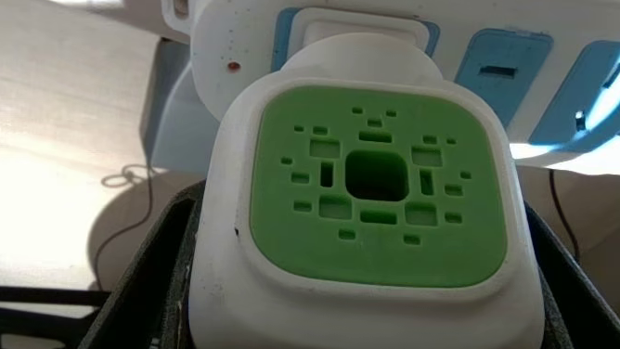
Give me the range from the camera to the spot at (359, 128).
9.4 cm

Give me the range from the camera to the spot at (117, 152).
120.9 cm

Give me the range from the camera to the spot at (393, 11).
14.3 cm

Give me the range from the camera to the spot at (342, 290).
7.8 cm

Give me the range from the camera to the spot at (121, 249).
148.3 cm

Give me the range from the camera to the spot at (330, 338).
7.7 cm

